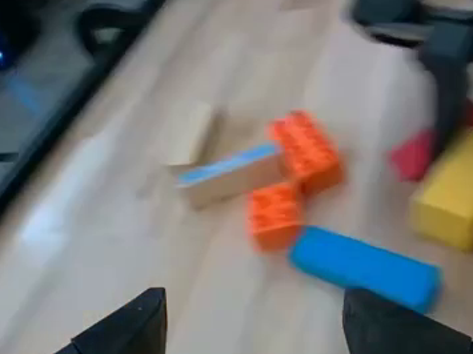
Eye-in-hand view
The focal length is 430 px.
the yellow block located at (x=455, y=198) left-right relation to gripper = right
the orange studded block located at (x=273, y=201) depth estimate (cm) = 27.1
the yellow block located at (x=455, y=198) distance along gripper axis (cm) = 11.2
